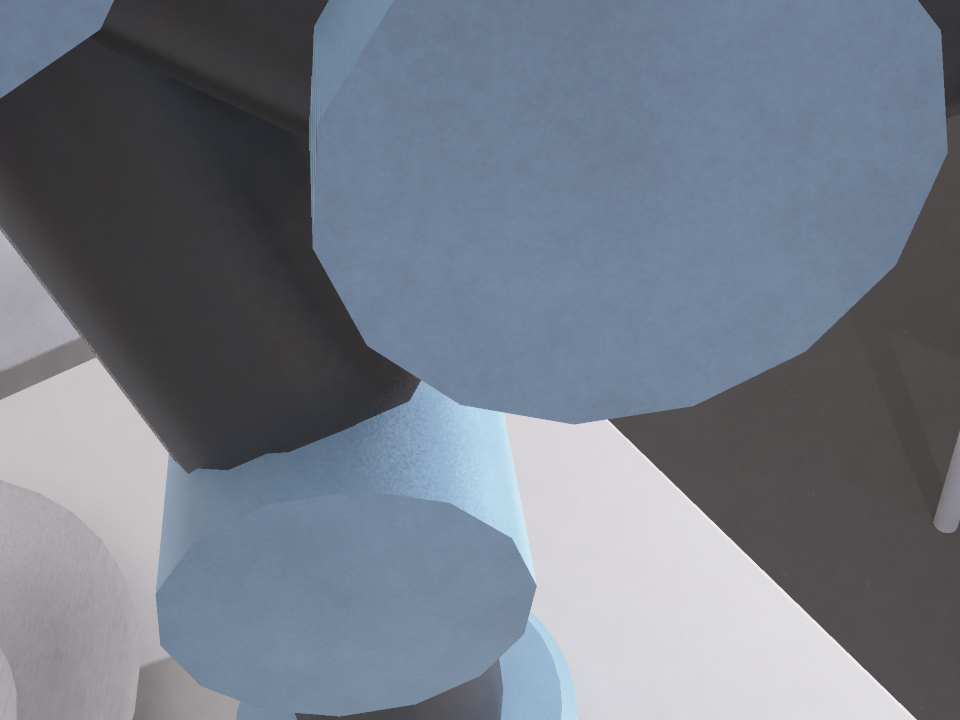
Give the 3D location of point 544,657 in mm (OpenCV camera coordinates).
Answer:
(19, 86, 343)

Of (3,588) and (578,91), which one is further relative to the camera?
(3,588)

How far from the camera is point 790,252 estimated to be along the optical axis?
147 millimetres

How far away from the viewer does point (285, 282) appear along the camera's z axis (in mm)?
197

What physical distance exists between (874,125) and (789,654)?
0.275m

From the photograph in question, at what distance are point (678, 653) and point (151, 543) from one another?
7.59 inches

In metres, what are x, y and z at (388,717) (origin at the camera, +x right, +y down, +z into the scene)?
(-0.022, 0.086, 0.286)

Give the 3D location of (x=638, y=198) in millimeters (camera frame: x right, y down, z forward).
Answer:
(19, -19, 138)

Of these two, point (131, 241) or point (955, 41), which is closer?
point (955, 41)

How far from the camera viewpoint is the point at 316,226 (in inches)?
5.33

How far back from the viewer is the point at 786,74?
0.423 ft

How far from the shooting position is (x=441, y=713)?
0.293 meters

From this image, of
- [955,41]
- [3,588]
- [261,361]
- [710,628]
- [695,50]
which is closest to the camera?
[695,50]

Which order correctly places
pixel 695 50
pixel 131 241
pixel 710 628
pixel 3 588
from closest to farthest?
pixel 695 50 < pixel 131 241 < pixel 710 628 < pixel 3 588

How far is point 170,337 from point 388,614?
0.075 m

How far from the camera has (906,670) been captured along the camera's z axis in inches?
51.90

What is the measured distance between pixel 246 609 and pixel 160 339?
6.2 cm

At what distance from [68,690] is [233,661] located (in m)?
0.164

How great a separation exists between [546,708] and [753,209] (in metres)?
0.223

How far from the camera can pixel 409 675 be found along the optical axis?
252 mm

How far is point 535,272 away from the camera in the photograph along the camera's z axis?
0.144 meters

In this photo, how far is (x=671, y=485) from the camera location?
43.0 centimetres

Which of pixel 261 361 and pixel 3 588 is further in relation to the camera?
pixel 3 588
